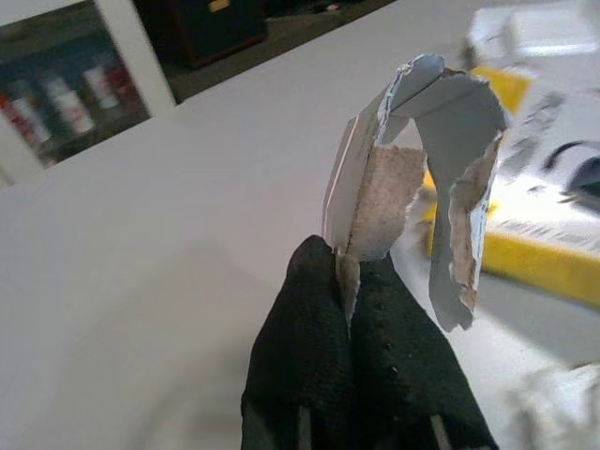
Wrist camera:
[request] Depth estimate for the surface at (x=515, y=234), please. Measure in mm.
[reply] approximately 171 millimetres
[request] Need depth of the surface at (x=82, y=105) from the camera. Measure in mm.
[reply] approximately 790 millimetres
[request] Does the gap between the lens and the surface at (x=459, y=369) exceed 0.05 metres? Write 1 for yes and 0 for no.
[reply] 1
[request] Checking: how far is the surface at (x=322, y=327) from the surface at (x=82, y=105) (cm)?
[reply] approximately 90 centimetres
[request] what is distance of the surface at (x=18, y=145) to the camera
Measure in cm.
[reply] approximately 69 centimetres
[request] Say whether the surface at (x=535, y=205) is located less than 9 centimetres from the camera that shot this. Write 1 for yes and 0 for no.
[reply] 0
